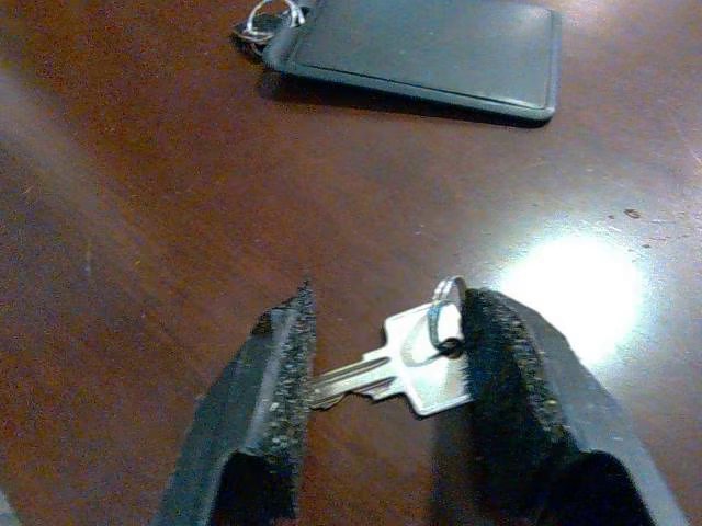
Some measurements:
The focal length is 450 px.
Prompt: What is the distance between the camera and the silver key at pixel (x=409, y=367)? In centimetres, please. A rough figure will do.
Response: About 11cm.

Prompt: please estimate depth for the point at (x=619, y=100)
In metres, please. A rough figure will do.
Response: Roughly 0.17m.

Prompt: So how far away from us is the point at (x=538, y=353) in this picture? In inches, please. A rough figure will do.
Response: 3in or so.

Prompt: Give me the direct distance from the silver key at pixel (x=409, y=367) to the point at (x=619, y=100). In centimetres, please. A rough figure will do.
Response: ~13cm

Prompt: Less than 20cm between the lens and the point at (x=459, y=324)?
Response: Yes.

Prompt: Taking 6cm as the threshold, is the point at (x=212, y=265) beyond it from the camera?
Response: Yes.

